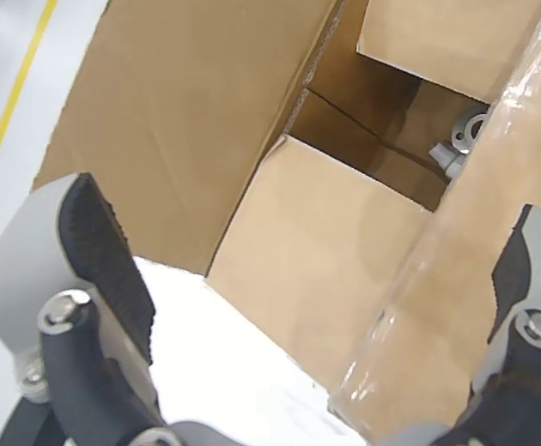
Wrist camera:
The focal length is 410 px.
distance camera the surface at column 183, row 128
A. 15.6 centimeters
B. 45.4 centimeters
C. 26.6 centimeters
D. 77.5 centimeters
C
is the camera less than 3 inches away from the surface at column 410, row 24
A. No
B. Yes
A
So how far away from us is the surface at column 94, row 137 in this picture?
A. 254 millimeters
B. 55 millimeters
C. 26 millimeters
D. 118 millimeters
A
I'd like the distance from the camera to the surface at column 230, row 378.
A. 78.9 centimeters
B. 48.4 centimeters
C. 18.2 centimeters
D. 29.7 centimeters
B
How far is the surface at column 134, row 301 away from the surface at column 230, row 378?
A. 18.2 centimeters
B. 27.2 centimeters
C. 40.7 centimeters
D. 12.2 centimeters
C
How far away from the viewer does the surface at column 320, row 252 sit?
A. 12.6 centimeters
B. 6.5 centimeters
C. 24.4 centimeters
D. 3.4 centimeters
C
